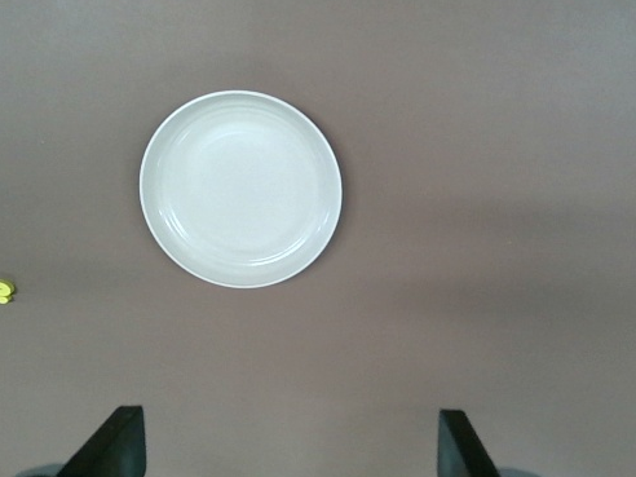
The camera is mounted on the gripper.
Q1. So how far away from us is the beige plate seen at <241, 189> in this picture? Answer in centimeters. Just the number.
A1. 51.5

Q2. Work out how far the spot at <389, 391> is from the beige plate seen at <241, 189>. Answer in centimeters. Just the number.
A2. 28.9

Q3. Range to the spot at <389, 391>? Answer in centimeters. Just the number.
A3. 58.3

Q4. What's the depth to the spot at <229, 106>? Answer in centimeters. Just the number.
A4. 48.3

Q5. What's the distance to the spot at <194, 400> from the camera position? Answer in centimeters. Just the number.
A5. 59.3

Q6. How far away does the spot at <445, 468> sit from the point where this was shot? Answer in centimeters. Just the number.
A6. 13.9

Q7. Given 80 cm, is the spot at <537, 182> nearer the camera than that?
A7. Yes

